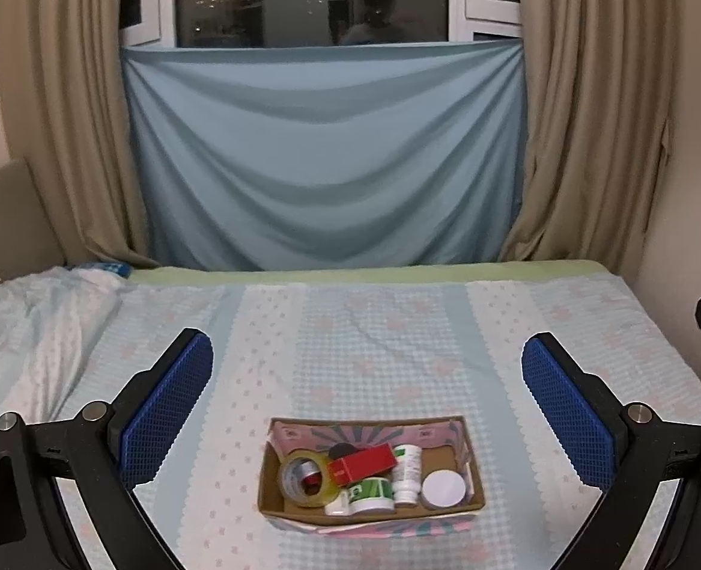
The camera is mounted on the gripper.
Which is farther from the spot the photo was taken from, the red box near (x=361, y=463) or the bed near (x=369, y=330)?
the bed
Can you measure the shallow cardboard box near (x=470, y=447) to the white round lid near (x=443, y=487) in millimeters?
79 mm
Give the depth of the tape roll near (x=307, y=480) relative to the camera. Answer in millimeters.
550 mm
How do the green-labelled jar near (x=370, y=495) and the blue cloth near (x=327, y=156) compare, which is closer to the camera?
the green-labelled jar
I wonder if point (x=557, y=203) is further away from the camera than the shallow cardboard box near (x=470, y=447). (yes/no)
yes
